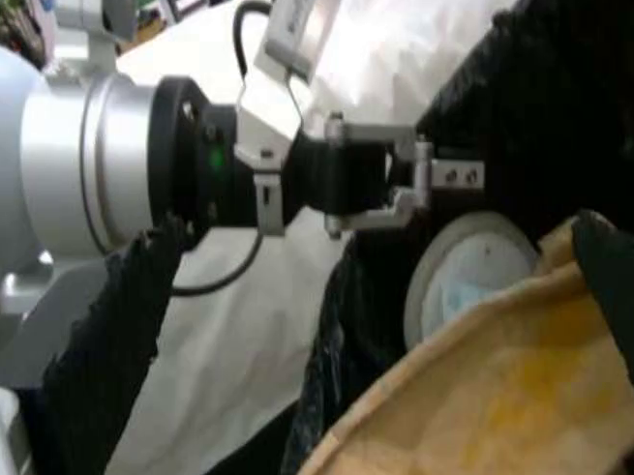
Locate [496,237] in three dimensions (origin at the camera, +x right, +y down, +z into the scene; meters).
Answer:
(0.094, 0.000, 0.243)

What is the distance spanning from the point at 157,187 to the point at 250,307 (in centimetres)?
26.5

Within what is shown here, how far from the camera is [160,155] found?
9.49 inches

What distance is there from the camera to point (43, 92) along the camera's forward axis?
24.5 cm

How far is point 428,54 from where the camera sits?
49.6 cm

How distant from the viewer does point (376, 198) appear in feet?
0.812

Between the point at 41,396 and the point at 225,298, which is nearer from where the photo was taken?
the point at 41,396

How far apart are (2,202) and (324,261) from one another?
1.015 feet

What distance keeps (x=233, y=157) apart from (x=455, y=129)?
120 mm

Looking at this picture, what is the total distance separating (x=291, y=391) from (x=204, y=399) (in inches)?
3.68

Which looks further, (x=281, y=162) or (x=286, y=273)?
(x=286, y=273)

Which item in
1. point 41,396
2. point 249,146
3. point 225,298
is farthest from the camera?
point 225,298

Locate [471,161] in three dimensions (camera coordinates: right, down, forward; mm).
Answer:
(86, -31, 256)

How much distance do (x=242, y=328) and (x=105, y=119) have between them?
0.282 metres

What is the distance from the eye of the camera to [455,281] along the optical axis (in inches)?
9.37

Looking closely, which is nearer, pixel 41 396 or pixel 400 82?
pixel 41 396

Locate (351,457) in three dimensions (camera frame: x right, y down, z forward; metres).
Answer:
(0.014, 0.062, 0.177)

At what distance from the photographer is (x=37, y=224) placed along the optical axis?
0.249 meters

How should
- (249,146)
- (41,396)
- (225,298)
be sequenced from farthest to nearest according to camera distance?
(225,298) → (249,146) → (41,396)

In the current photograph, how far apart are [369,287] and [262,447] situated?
1.078ft

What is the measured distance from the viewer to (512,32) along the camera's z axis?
9.26 inches

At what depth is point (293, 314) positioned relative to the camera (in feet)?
1.657

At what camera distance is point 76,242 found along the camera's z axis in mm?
253
